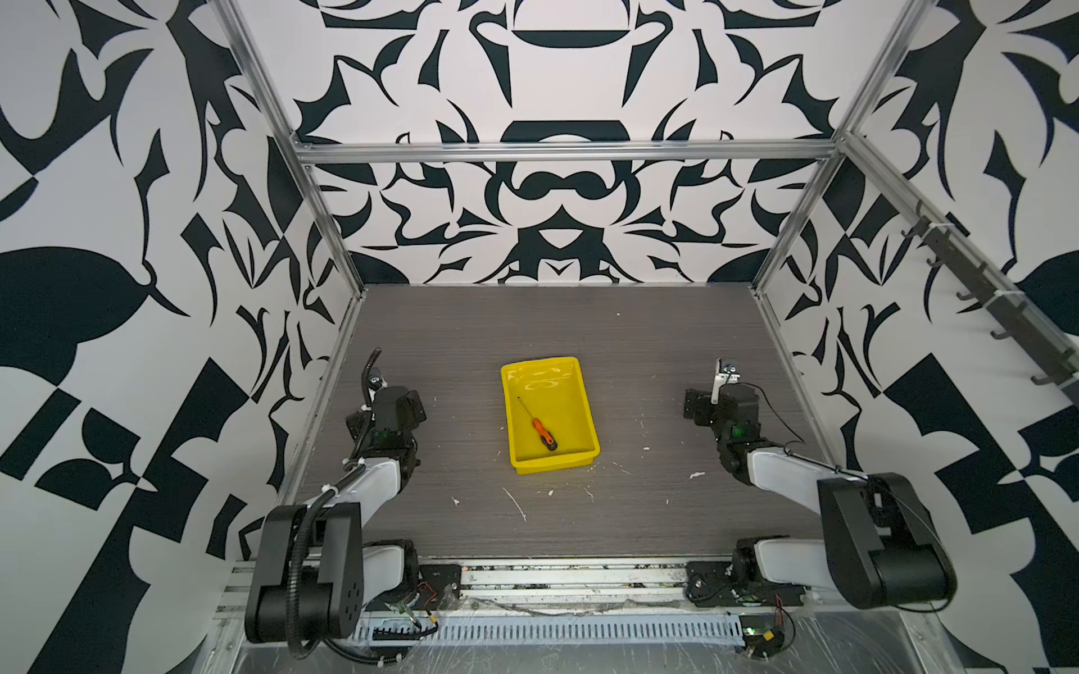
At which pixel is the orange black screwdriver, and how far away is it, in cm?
(546, 439), 91.0 cm
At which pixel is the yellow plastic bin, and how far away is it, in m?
(552, 425), 0.946 m
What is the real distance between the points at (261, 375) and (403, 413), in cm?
37.5
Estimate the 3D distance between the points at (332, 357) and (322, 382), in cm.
8.0
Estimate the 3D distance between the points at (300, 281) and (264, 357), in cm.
21.3
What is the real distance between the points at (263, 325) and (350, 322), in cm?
34.7
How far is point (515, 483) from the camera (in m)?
0.88
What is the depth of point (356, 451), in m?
0.69
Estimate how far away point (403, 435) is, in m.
0.70
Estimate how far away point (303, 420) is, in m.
1.03
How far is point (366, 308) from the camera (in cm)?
122.6
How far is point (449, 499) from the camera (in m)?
0.86
